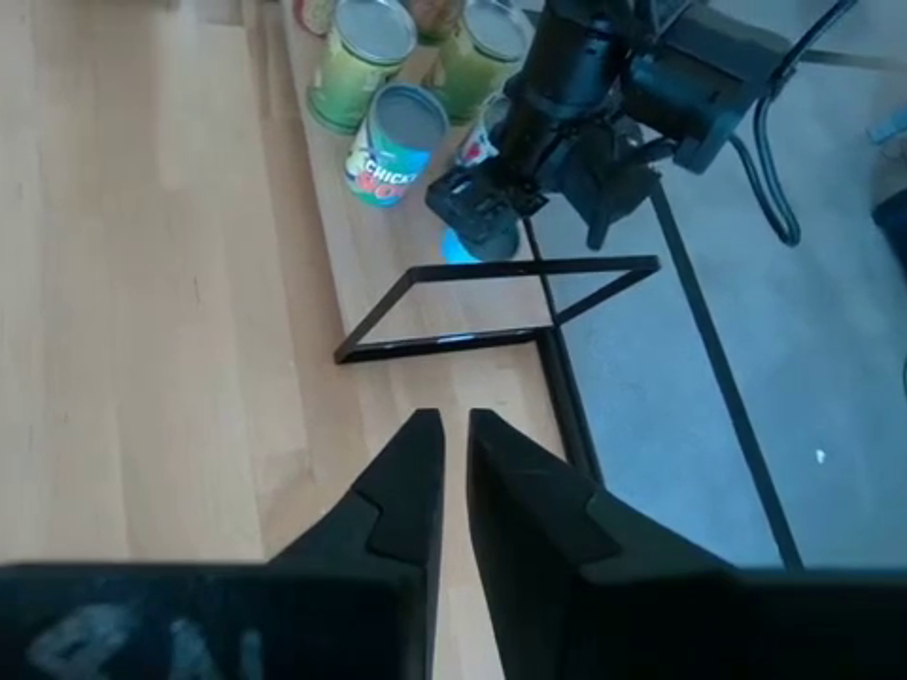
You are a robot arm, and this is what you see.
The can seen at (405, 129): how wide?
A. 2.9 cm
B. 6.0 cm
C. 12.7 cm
B.

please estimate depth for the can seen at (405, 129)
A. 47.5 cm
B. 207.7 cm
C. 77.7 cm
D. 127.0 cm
A.

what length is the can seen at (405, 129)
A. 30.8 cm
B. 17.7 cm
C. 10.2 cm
C.

